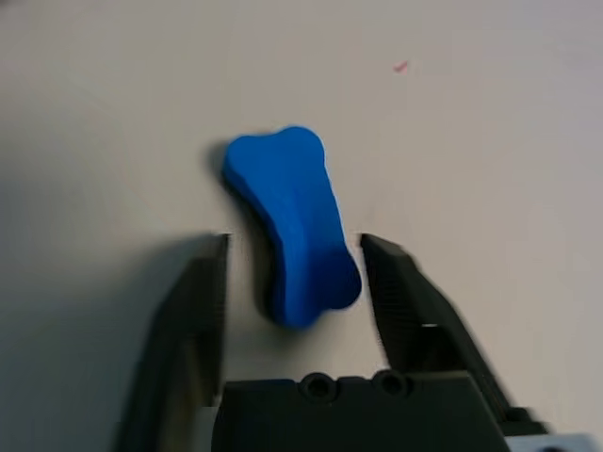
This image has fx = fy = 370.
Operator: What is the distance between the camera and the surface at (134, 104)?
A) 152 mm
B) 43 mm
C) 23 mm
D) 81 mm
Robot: A) 152 mm
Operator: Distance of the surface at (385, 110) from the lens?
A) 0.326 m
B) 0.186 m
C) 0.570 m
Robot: B) 0.186 m
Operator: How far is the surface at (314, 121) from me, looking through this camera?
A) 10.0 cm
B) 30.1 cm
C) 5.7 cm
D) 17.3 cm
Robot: D) 17.3 cm
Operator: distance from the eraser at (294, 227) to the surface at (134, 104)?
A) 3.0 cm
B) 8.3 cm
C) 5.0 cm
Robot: B) 8.3 cm
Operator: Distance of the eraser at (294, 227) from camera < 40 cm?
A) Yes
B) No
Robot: A) Yes
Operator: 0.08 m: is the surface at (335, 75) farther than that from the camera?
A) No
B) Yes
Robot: B) Yes
